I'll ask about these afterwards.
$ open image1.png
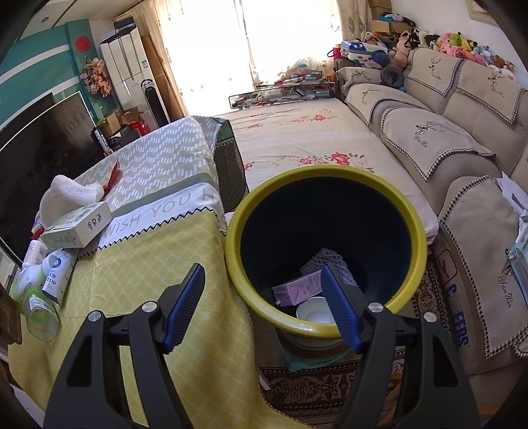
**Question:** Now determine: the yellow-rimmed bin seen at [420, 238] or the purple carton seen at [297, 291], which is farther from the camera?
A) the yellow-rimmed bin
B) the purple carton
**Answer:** B

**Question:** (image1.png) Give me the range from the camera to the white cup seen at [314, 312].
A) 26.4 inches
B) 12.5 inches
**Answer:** B

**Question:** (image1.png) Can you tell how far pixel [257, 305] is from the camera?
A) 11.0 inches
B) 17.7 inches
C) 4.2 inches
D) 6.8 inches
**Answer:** D

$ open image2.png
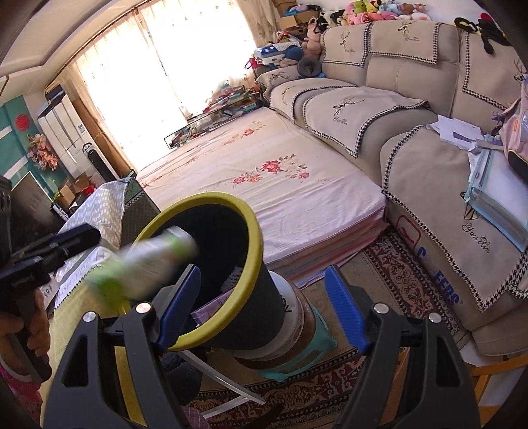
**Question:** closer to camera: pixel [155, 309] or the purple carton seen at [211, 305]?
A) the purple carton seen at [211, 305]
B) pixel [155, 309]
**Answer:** B

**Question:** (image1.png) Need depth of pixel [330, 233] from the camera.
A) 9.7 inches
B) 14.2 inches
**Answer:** B

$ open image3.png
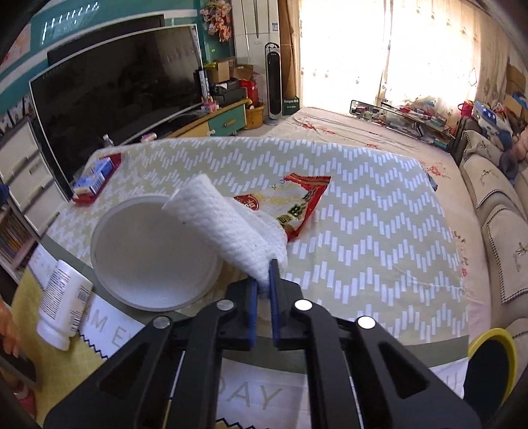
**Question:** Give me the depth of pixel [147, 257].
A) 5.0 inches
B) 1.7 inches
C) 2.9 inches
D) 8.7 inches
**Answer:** A

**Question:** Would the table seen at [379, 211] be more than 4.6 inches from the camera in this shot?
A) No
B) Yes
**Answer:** B

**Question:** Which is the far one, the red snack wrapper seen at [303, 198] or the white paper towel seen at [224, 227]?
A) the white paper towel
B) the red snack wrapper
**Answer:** B

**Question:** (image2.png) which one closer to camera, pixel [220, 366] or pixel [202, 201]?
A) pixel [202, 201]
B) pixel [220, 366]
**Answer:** A

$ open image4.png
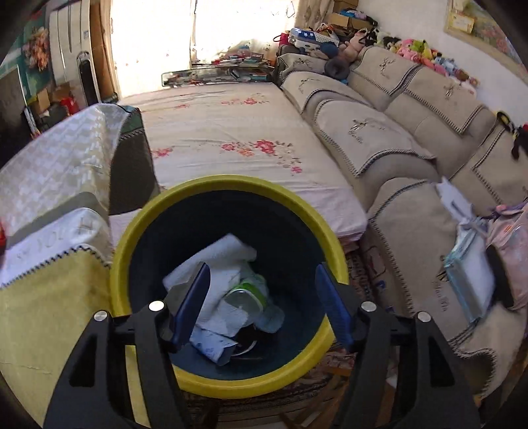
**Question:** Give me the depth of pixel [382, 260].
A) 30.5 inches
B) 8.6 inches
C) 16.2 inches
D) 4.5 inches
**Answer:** A

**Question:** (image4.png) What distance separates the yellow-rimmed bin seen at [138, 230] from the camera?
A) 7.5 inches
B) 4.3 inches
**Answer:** A

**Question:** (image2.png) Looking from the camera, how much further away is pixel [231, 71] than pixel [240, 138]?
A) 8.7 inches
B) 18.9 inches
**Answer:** B

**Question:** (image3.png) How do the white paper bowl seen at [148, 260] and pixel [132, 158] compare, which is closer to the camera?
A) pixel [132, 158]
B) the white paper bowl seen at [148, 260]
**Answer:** B

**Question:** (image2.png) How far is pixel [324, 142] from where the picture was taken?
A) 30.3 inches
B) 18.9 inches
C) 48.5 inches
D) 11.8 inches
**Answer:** C

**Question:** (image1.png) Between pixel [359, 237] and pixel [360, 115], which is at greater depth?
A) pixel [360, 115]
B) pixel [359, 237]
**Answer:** A

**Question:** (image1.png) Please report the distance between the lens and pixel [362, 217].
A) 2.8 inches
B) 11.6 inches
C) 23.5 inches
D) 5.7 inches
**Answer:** B

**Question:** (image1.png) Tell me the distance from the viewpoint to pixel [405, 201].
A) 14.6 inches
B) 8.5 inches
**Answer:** B

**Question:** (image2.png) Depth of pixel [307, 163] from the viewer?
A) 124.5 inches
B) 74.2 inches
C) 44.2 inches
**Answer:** C

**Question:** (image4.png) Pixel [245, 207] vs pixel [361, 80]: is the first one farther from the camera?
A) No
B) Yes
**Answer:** A

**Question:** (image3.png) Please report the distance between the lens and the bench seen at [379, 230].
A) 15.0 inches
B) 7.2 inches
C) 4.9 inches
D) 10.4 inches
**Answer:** B

